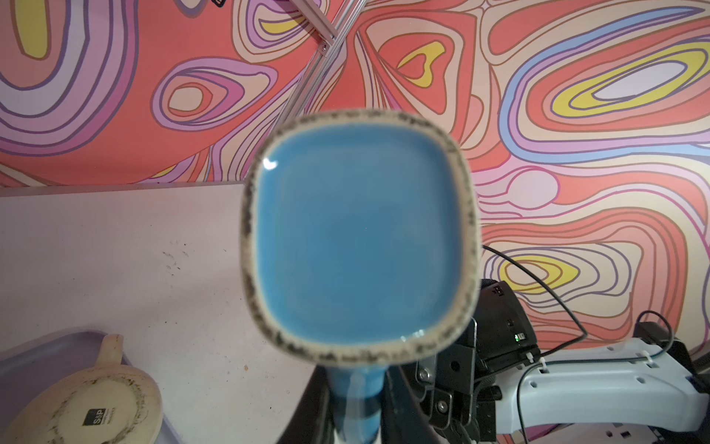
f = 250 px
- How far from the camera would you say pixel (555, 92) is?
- 50.0 cm
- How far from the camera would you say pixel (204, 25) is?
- 42.6 cm
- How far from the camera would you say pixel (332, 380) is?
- 7.0 cm
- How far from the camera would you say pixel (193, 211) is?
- 53.5 cm
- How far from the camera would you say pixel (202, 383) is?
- 33.3 cm
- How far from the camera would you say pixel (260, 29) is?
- 50.2 cm
